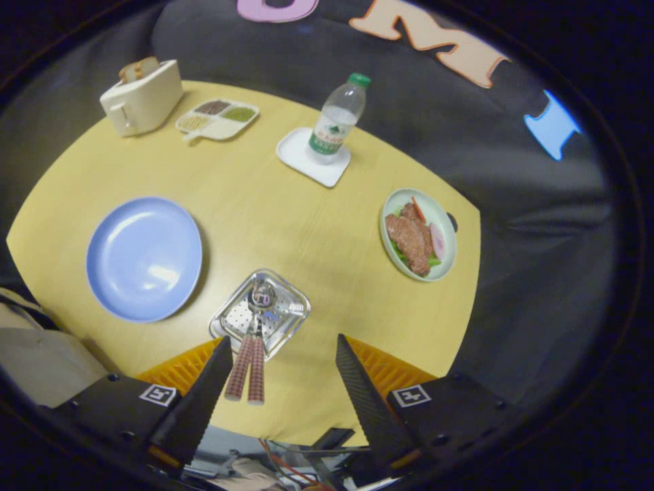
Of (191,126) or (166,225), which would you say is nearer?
(166,225)

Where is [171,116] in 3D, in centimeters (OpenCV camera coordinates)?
(-35.8, -37.6, 35.3)

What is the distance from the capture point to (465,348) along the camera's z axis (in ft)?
1.641

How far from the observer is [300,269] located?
354 mm

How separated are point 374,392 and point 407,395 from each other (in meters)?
0.016

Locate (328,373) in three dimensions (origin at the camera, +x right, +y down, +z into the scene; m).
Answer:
(0.010, 0.238, 0.309)

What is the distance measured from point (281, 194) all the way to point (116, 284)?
13.33 inches

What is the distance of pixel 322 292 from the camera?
353 mm

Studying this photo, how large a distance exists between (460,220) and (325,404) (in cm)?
57.2

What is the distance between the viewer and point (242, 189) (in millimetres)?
361

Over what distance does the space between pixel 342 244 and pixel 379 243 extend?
75 mm

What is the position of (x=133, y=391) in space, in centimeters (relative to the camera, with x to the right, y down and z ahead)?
(-7.4, 6.8, 4.2)

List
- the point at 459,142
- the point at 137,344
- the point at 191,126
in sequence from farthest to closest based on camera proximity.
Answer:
the point at 459,142 > the point at 191,126 > the point at 137,344

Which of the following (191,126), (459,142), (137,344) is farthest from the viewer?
(459,142)

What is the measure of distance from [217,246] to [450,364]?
572 millimetres

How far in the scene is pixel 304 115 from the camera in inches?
18.39

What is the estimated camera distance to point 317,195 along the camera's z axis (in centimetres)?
40.3

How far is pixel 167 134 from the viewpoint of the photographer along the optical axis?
0.340m

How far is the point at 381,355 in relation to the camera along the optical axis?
11.4 centimetres

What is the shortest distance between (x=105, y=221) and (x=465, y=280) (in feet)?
2.474

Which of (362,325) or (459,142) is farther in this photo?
(459,142)

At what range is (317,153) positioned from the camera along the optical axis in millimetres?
393

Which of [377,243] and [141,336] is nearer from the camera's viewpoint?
[141,336]
